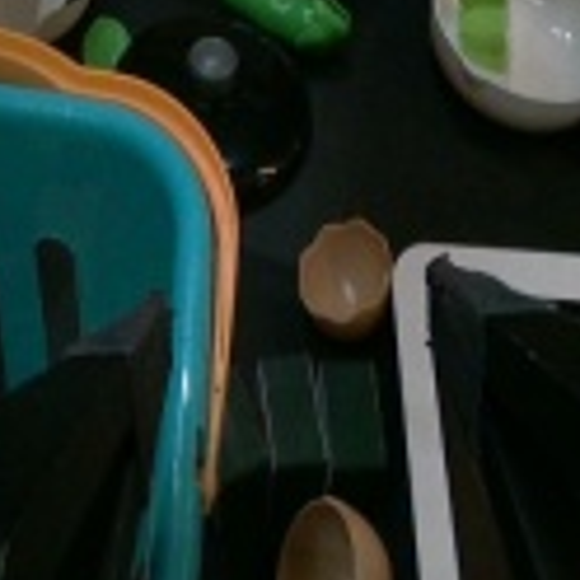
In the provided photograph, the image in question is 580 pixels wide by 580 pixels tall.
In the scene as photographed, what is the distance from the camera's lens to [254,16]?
1.541ft

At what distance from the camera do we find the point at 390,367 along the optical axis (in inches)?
14.35

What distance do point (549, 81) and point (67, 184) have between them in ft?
1.12

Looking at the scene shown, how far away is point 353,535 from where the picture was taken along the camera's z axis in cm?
28.3

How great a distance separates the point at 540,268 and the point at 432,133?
107mm

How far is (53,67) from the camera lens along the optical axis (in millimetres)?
245

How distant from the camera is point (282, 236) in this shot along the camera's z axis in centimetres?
40.5

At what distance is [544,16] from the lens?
0.49 m

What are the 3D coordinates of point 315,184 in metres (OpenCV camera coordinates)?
(0.015, -0.046, 0.423)

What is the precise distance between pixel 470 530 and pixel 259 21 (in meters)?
0.28

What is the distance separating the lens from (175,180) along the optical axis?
0.22 meters

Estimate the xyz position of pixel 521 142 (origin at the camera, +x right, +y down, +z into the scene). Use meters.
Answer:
(0.145, -0.069, 0.455)

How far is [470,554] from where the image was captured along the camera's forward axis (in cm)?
30.9

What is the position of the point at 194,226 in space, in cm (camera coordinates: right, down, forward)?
(-2.7, -1.4, 20.6)

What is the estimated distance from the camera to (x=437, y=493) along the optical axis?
315 millimetres
